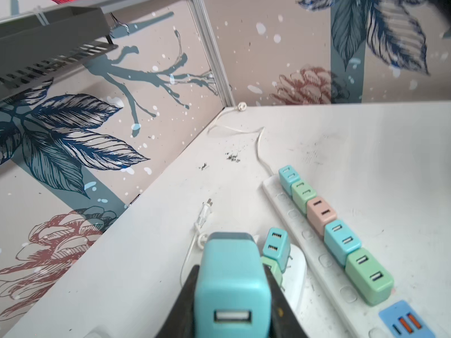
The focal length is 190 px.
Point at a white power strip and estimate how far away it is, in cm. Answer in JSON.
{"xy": [360, 317], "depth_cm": 21.4}
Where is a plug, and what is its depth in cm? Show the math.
Position in the image: (343, 242)
Edges: (329, 249), (353, 232)
Span in pixels = √((353 − 329)² + (249 − 232)²) = 29 px
True span ≈ 3.8 cm
Distance from the camera = focal length × true span ÷ span in pixels = 190 × 3.8 ÷ 29 = 24.9 cm
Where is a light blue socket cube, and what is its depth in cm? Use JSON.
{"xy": [288, 175], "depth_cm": 33.7}
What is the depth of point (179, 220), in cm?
44.9
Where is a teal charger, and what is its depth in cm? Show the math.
Position in the image: (232, 293)
Edges: (196, 285), (268, 285)
Span in pixels = 268 − 196 = 72 px
True span ≈ 2.6 cm
Distance from the camera = focal length × true span ÷ span in pixels = 190 × 2.6 ÷ 72 = 6.9 cm
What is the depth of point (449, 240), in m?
0.262
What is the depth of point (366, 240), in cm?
29.3
